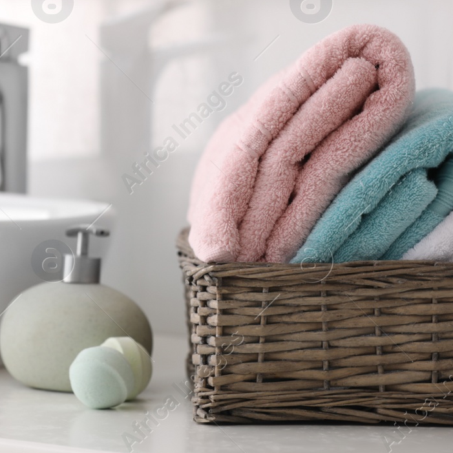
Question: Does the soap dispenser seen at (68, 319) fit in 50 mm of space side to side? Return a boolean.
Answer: false

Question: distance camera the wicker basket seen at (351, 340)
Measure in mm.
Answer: 898

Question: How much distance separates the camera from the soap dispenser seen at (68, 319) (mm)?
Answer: 1011

